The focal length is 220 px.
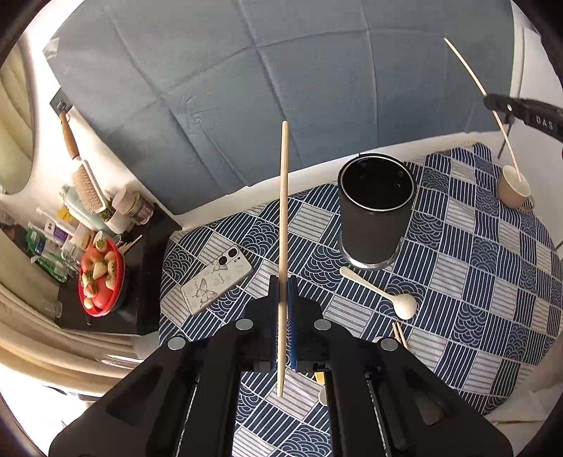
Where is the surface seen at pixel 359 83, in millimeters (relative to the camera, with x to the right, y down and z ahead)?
(157, -288, 340)

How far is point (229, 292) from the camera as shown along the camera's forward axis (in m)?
0.404

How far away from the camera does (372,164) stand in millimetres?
287

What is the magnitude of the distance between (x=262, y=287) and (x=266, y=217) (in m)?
0.157

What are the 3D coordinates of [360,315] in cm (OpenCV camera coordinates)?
(13.0, 14.2, 31.7)

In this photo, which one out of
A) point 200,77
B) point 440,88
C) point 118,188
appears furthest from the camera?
point 118,188

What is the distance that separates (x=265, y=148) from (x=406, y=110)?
353 mm

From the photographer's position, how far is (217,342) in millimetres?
64

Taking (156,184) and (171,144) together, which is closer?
(171,144)

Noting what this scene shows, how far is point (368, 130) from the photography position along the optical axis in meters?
0.439

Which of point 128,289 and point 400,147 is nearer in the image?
point 128,289

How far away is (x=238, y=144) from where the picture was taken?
43.1cm

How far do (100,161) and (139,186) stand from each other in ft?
0.433

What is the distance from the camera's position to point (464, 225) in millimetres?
330

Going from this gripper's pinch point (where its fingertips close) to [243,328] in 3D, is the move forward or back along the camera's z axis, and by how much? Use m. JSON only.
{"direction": "back", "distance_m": 0.058}

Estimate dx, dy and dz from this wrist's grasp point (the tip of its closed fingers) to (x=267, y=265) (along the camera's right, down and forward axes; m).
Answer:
(-0.025, 0.034, 0.278)

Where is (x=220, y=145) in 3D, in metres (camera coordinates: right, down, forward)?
(-0.127, -0.177, 0.427)

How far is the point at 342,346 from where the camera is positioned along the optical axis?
0.208 ft

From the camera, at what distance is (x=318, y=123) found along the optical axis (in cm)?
41.6

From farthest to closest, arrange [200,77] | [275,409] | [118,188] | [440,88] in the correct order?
1. [118,188]
2. [440,88]
3. [200,77]
4. [275,409]

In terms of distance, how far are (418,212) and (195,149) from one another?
1.600ft

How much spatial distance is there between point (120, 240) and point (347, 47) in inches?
27.01

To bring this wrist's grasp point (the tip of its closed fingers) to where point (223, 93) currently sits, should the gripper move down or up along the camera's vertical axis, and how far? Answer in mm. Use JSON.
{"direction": "up", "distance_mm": 282}

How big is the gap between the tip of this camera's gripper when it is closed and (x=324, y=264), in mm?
267

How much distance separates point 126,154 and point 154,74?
20.6 cm

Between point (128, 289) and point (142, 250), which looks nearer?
point (128, 289)

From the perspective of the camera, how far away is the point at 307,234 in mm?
427
